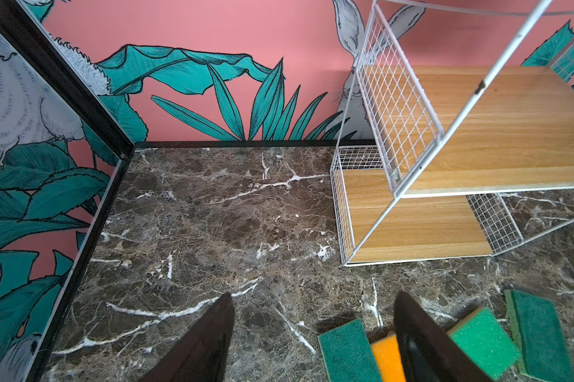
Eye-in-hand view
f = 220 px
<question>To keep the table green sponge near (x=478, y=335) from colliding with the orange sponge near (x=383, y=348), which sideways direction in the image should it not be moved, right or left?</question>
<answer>left</answer>
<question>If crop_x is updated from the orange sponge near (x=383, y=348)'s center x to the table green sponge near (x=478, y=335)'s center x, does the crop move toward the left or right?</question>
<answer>right</answer>
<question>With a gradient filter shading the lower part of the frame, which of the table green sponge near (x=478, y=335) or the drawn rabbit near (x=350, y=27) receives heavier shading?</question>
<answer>the table green sponge</answer>
